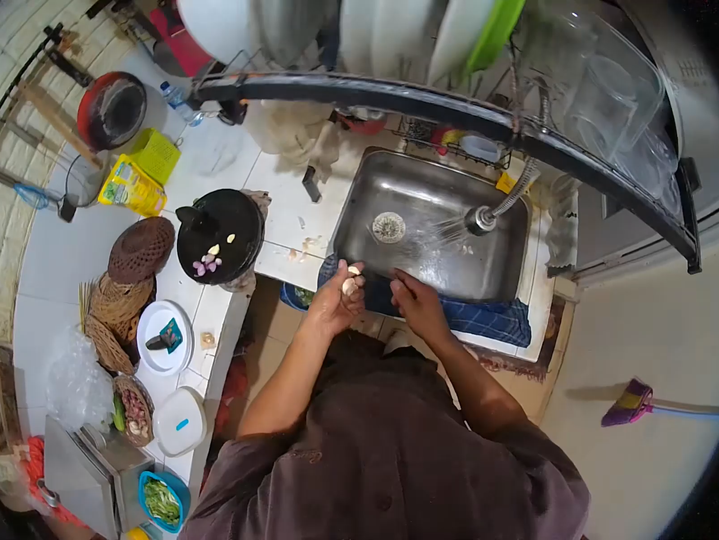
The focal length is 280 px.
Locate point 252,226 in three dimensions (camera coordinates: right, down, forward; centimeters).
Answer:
(-25.7, -10.4, 62.9)

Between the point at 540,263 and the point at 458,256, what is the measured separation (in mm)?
240

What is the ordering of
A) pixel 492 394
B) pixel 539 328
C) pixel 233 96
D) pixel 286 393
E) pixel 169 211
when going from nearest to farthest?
pixel 233 96, pixel 492 394, pixel 286 393, pixel 539 328, pixel 169 211

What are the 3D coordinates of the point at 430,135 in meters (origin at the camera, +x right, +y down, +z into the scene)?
(0.156, -0.280, 0.523)

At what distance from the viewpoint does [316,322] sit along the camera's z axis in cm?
43.1

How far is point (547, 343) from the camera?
123.6cm

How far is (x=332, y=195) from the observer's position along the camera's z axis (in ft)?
2.193

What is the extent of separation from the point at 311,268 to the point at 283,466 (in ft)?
1.519

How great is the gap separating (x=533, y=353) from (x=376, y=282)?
0.430 meters

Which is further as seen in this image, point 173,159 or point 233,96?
point 173,159

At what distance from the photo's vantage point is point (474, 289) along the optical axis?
0.727m

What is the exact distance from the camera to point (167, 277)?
65.9 centimetres

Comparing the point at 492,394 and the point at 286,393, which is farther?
the point at 286,393

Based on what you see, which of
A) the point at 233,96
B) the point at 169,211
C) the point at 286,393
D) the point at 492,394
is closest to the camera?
the point at 233,96

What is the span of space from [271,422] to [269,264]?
15.17 inches

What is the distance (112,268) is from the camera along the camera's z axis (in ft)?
1.816

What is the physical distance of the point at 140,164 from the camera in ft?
1.915

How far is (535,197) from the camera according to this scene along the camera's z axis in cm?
61.6

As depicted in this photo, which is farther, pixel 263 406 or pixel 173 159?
pixel 173 159

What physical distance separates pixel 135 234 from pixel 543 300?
1122mm

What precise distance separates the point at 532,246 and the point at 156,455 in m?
1.226

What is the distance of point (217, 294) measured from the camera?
2.107ft

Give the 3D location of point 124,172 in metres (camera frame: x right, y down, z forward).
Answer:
(-0.648, -0.276, 0.528)
